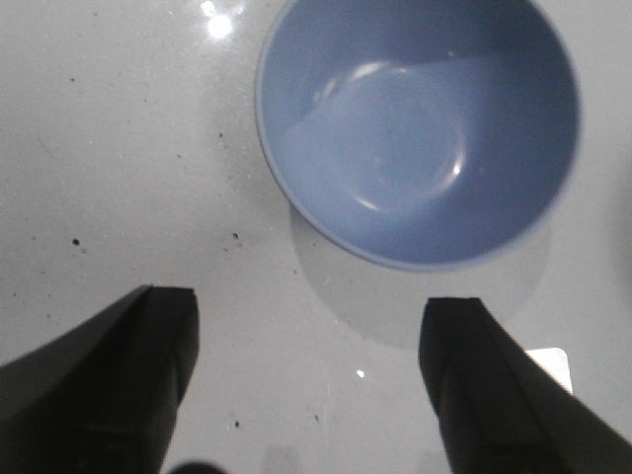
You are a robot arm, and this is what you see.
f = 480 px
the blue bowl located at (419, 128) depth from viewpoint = 25 cm
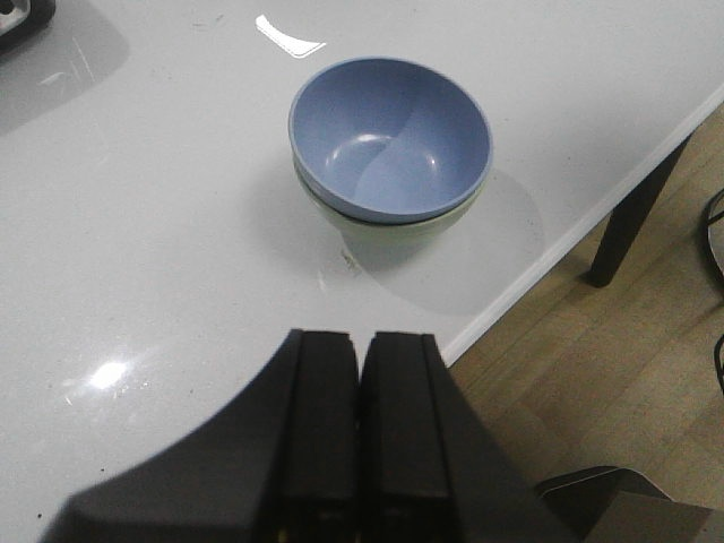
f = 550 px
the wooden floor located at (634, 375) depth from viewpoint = 113 cm
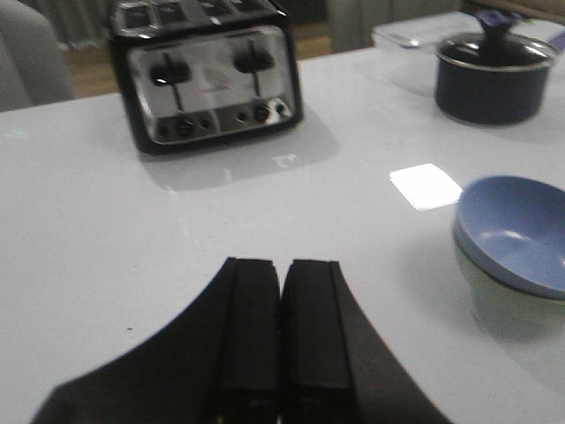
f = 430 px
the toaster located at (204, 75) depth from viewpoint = 60 cm
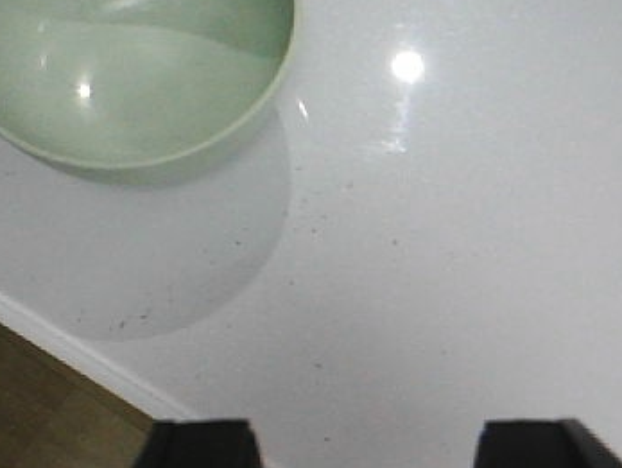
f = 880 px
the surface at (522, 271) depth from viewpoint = 36 cm
